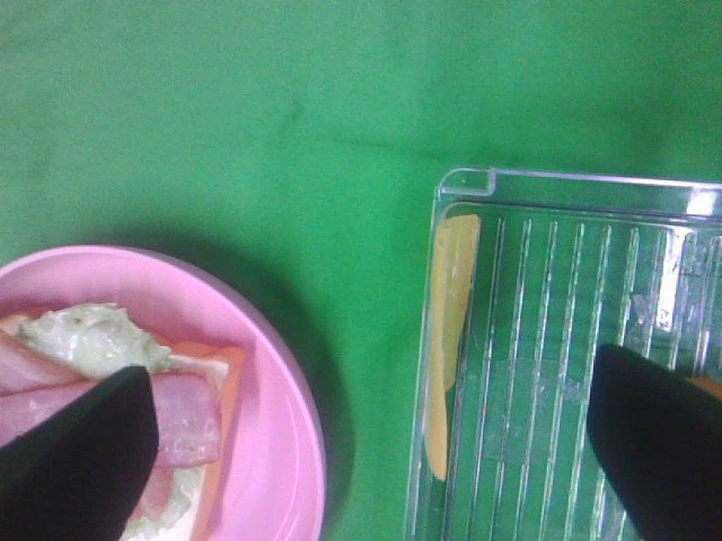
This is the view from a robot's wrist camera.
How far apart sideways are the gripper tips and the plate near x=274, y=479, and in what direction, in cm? 4.0 centimeters to the left.
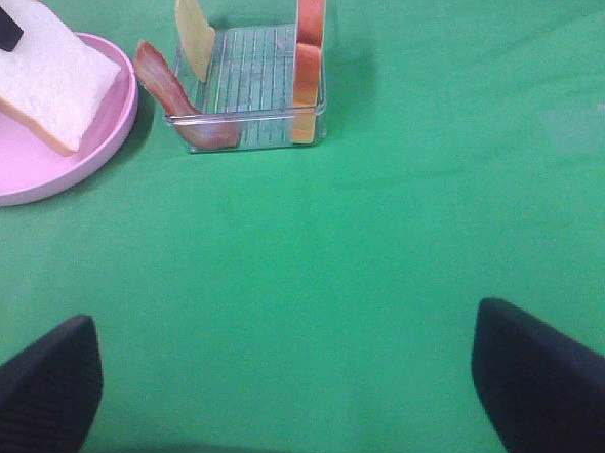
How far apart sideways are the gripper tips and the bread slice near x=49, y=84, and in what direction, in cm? 17.8 centimeters to the left.
